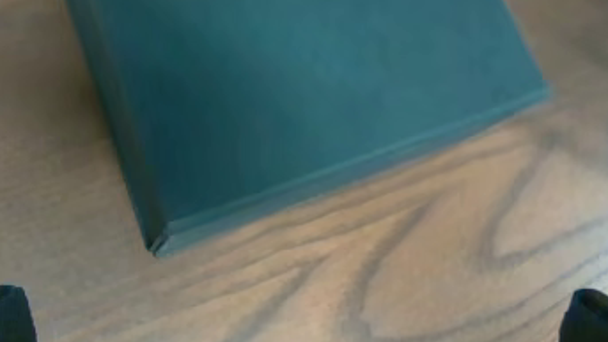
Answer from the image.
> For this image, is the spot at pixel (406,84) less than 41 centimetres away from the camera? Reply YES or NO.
YES
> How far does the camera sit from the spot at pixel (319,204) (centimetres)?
Approx. 32.6 centimetres
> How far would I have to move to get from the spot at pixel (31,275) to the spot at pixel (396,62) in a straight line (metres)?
Approx. 0.197 metres
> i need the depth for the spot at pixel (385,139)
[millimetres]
Approx. 253 millimetres
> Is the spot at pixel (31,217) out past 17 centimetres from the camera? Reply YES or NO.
YES
